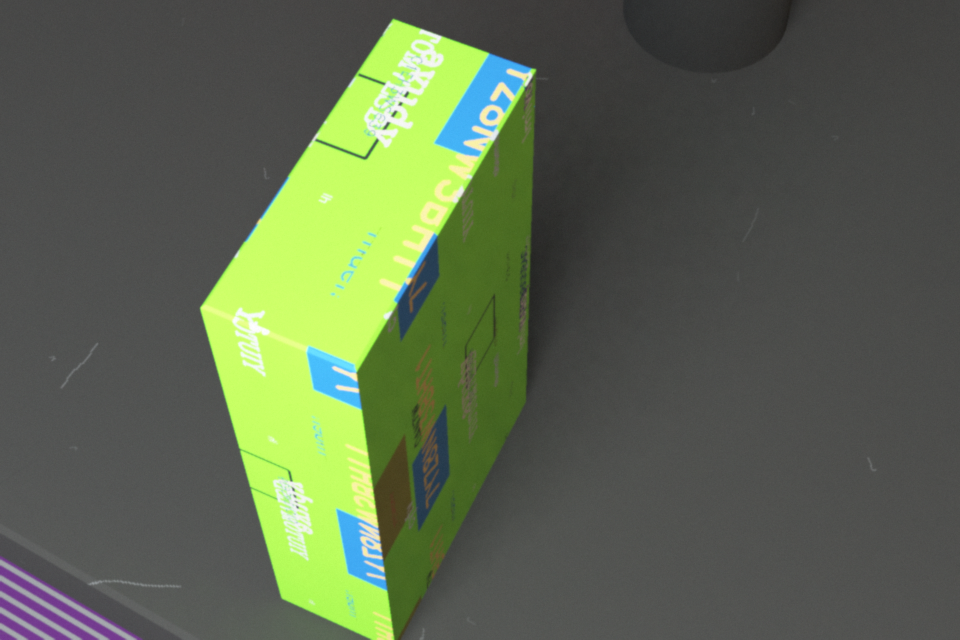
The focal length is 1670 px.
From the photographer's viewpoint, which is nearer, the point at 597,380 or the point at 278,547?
the point at 278,547

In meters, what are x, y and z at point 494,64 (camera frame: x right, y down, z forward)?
(0.003, -0.059, 0.385)

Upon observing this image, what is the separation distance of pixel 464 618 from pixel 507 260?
0.115 metres

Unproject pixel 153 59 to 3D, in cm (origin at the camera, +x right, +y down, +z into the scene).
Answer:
(-11.7, -9.3, 59.5)

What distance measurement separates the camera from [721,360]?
52.7 centimetres

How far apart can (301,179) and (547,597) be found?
0.565ft

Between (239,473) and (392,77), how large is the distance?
16.9 centimetres

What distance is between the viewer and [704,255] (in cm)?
54.8

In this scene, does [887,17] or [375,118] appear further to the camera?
[887,17]

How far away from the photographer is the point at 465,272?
1.293 feet

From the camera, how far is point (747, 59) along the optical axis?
0.588 metres

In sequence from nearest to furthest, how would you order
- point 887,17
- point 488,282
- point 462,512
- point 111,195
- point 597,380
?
point 488,282 < point 462,512 < point 597,380 < point 111,195 < point 887,17

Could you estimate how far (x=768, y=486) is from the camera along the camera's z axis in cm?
50.3

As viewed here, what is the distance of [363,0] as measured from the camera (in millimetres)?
610

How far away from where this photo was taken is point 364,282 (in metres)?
0.354

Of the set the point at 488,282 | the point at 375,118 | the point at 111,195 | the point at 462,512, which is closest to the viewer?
the point at 375,118

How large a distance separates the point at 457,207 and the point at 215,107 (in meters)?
0.238

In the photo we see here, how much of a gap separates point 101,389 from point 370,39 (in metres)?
0.165

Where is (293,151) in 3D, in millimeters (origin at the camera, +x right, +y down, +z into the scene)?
(-64, -58, 573)

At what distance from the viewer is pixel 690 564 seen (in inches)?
19.30

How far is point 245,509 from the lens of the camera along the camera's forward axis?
1.643 ft

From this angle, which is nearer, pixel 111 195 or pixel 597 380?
pixel 597 380
